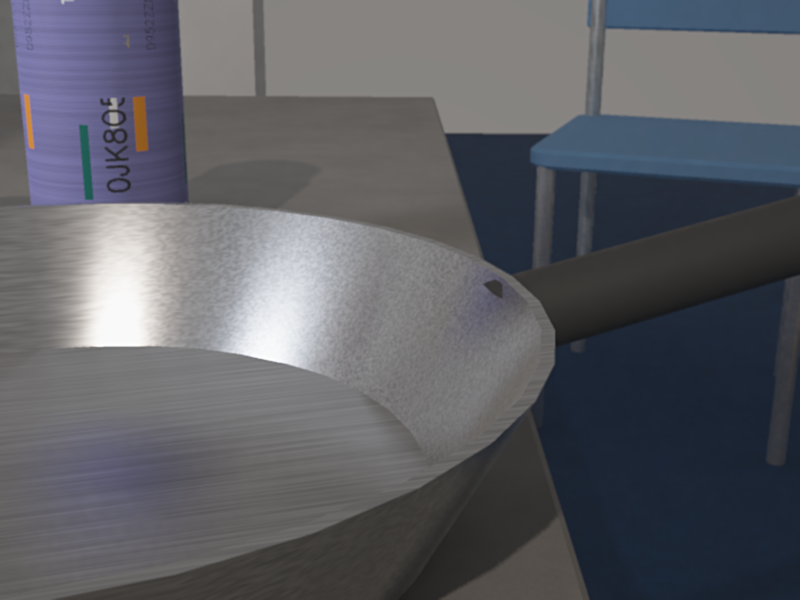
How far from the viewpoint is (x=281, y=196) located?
58.7cm

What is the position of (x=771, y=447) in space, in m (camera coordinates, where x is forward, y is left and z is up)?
(1.659, -0.567, -0.225)

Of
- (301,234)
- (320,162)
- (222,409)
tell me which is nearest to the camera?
(222,409)

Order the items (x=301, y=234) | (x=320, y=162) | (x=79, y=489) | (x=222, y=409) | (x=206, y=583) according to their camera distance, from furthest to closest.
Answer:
1. (x=320, y=162)
2. (x=301, y=234)
3. (x=222, y=409)
4. (x=79, y=489)
5. (x=206, y=583)

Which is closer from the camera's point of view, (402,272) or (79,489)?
(79,489)

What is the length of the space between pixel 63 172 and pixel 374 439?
0.189 meters

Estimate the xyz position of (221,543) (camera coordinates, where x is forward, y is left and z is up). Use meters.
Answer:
(0.234, 0.038, -0.052)

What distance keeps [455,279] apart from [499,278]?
0.068 feet

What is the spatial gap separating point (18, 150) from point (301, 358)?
0.454 m

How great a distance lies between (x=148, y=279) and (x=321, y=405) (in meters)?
0.086

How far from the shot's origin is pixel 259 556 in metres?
0.155

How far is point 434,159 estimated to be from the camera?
2.278ft

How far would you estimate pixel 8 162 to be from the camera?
2.208ft

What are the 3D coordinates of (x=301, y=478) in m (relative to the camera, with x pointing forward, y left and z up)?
(0.263, 0.024, -0.043)

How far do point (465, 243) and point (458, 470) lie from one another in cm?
31.9

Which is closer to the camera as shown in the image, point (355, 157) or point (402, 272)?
point (402, 272)

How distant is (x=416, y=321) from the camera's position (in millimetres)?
307

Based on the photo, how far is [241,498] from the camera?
253 mm

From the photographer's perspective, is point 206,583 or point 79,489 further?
point 79,489

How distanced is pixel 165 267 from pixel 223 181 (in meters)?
0.276

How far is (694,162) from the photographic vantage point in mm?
1571

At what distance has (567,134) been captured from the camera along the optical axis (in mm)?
1780

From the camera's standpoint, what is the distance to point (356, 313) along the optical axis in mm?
326
